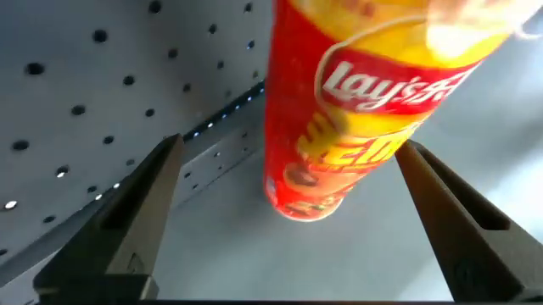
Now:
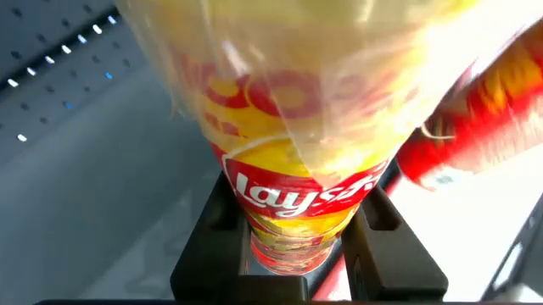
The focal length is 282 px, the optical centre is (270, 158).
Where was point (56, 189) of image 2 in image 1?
[246, 234]
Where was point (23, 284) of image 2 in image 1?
out of view
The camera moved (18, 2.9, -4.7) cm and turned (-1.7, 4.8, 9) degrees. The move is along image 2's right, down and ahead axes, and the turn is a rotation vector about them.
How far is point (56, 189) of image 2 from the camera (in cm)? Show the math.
Same point in image 1: (246, 234)
Lens distortion: small
Without the rotation = (246, 234) rotated by (1.7, -4.8, -9) degrees = (234, 230)
Parallax in x = 234 − 56 = 178 px
Pixels from centre = 234 − 270 = -36 px
Depth = (focal length × move right − pixels from centre × move ahead) ÷ parallax = (282 × 18 − (-36) × (-4.7)) ÷ 178 = (5076 − 169.2) ÷ 178 = 4906.8 ÷ 178 = 27.6 cm
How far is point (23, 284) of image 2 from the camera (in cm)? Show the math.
Same point in image 1: out of view, so can't triangulate
Estimated depth ≈ 23.9 cm
